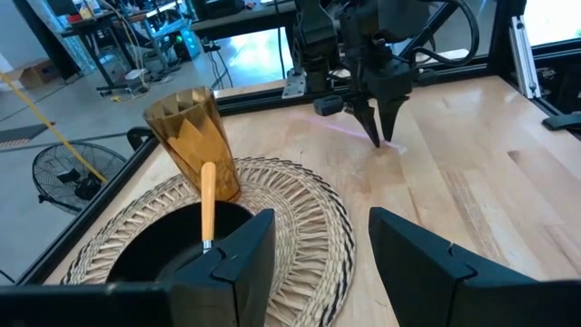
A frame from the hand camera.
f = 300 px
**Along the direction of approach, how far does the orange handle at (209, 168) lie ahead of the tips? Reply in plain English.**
Looks like 23.7 centimeters.

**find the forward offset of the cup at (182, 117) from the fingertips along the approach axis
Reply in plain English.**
I'd say 23.8 centimeters.

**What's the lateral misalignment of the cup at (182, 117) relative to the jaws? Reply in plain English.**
Something like 13.7 centimeters left.

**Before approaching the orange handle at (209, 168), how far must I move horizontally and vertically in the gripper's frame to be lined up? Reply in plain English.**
The gripper should go 11.2 centimeters left and 6.8 centimeters down.

